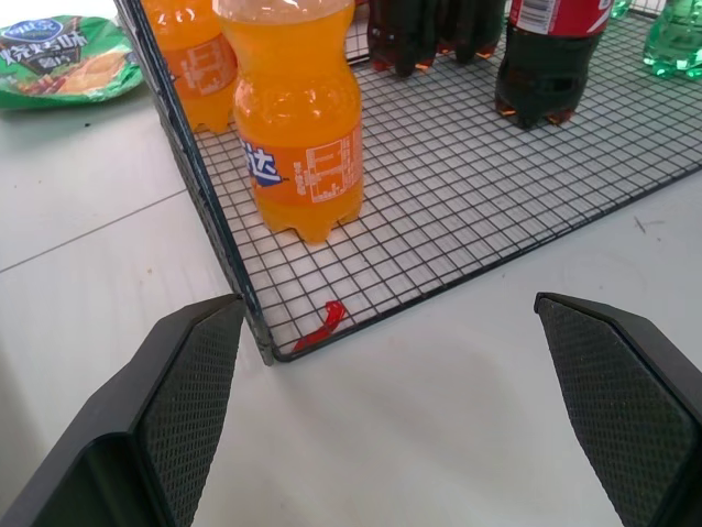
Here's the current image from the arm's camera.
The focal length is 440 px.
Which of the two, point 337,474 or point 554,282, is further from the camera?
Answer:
point 554,282
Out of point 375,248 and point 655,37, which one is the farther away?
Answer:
point 655,37
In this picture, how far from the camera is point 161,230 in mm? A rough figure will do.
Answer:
261
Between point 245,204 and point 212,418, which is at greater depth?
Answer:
point 245,204
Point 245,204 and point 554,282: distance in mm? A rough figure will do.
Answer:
186
